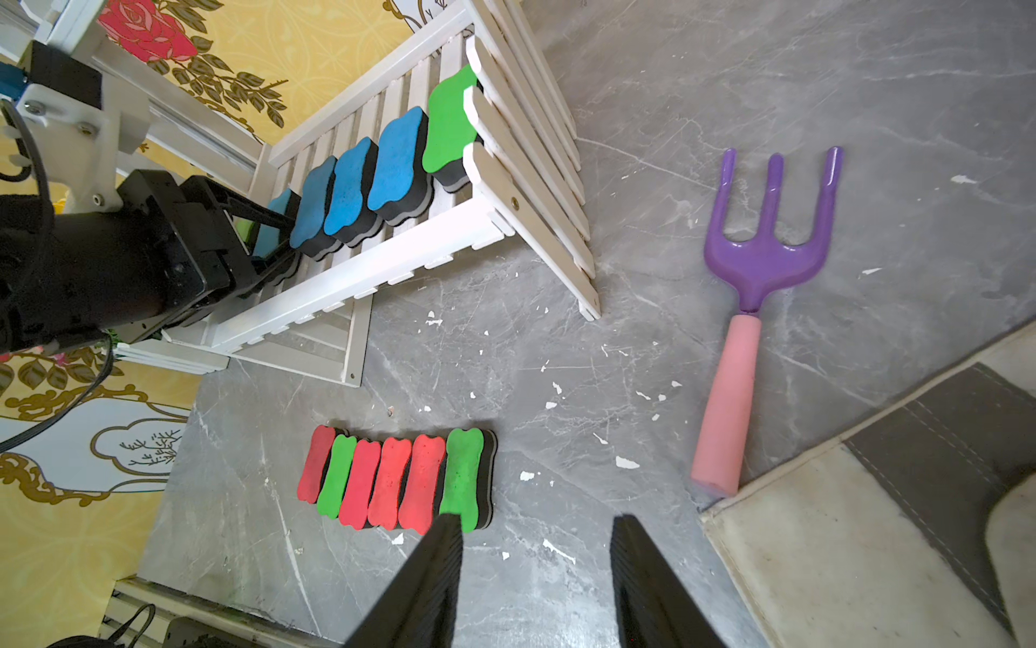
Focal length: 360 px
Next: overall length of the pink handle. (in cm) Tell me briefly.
Best guess, 10.3 cm.
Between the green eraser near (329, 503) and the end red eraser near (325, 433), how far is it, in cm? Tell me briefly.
roughly 6.6 cm
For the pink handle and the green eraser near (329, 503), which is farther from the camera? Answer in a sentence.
The green eraser is deeper.
